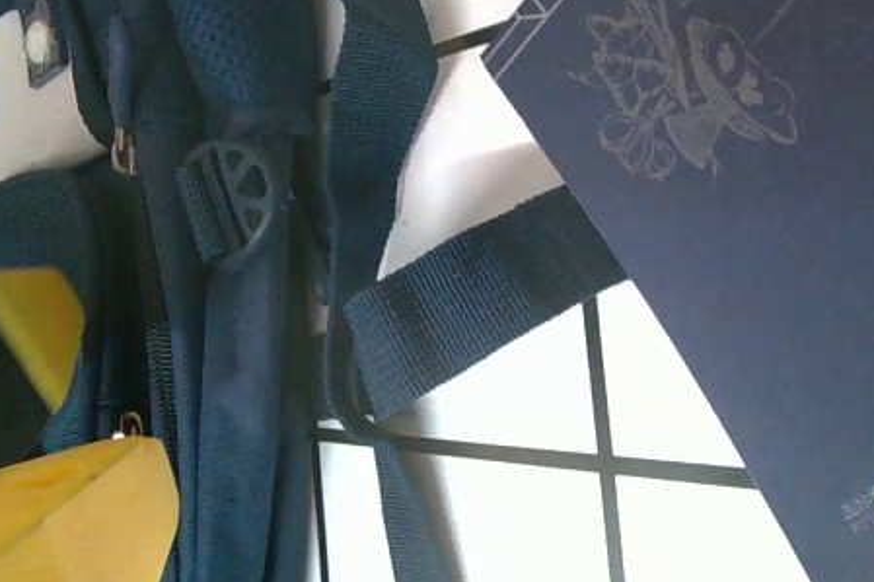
Query: how far left or right do the fingers have to go to be in line with the pale drawing at (725, 80)
Result: Right: 3.6 cm
Query: Looking down the gripper's axis, how far ahead of the tips is the pale drawing at (725, 80)?
Result: 6.6 cm
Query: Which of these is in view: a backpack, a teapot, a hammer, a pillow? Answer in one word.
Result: Backpack
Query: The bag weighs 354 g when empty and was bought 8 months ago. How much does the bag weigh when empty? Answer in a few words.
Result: 354 g
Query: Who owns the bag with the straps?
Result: The photo can't tell us who owns the bag.
Query: Self-check: in my camera frame, up or down to aim at the pale drawing at (725, 80)?
Result: Up
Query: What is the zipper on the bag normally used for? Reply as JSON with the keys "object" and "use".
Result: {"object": "zipper", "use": "opening and closing the bag"}
